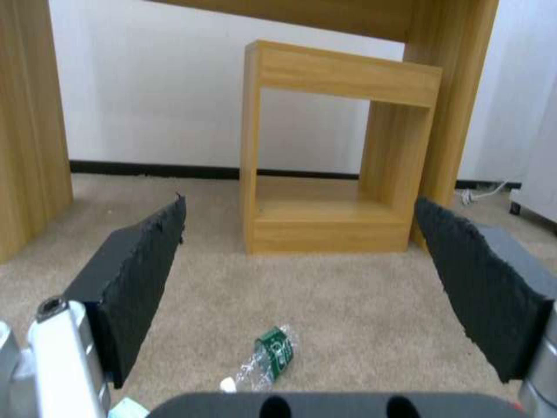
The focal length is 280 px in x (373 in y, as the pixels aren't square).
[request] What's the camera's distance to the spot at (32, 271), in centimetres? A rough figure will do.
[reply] 73 cm
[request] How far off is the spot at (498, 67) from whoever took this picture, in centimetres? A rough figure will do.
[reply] 155 cm
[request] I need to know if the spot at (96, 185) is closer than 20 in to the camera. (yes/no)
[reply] no
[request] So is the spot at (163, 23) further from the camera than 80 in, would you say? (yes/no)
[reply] no
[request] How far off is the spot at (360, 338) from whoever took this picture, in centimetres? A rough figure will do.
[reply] 65 cm
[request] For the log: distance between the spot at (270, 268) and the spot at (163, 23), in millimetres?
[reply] 957 mm
